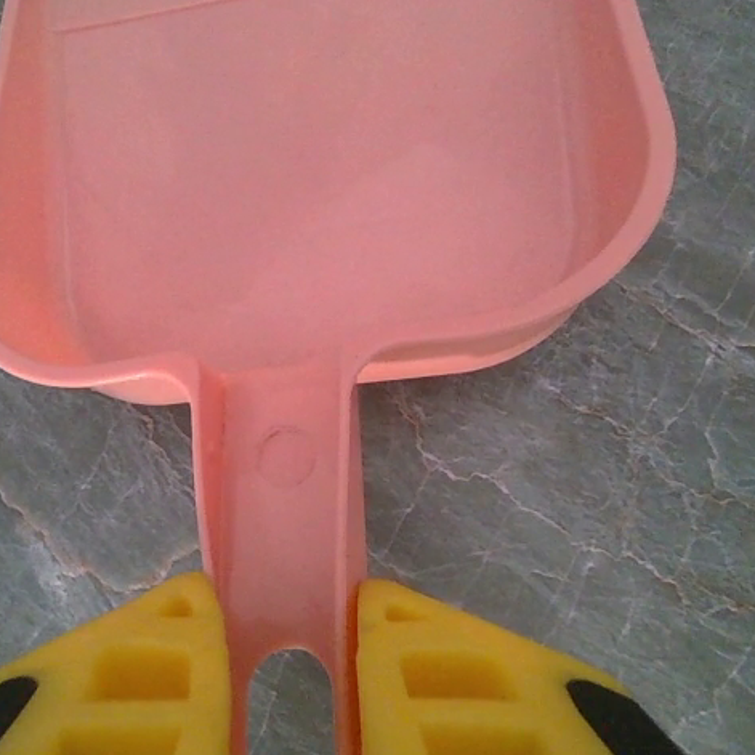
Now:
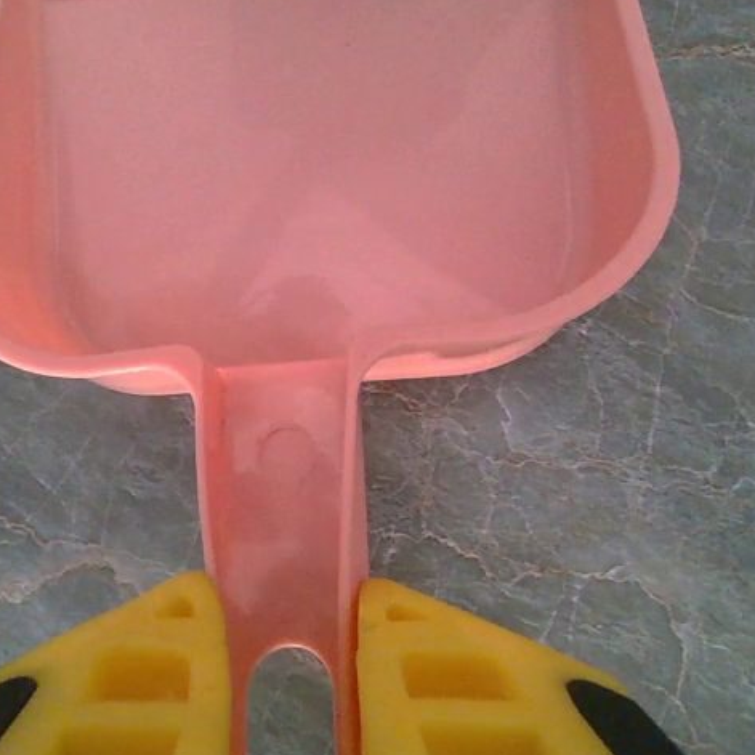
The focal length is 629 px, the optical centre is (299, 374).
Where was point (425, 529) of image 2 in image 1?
[625, 549]
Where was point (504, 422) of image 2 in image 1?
[710, 459]
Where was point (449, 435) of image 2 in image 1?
[656, 463]
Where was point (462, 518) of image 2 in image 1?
[662, 544]
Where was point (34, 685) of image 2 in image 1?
on the gripper
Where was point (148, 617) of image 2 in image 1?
on the gripper
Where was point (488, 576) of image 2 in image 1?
[684, 603]
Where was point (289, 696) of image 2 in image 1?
hidden
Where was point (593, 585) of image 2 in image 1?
out of view
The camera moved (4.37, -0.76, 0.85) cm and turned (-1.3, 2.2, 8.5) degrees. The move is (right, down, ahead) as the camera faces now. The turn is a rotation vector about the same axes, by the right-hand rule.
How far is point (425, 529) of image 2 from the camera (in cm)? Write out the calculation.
Same point in image 1: (625, 549)
Lens distortion: small
Corrected for the turn = (625, 549) rotated by (1.3, -2.2, -8.5) degrees = (614, 484)
Parallax in x = 614 - 425 = 189 px
Pixels from centre = 614 - 299 = 315 px
Depth = (focal length · move right - pixels from centre · move ahead) / parallax = (629 · 4.37 - 315 · 0.85) / 189 = (2748.73 - 267.75) / 189 = 2480.98 / 189 = 13.1 cm
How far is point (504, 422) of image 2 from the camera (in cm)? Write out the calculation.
Same point in image 1: (710, 459)
Lens distortion: small
Corrected for the turn = (710, 459) rotated by (1.3, -2.2, -8.5) degrees = (682, 384)
Parallax in x = 682 - 504 = 178 px
Pixels from centre = 682 - 299 = 383 px
Depth = (focal length · move right - pixels from centre · move ahead) / parallax = (629 · 4.37 - 383 · 0.85) / 178 = (2748.73 - 325.55) / 178 = 2423.18 / 178 = 13.6 cm
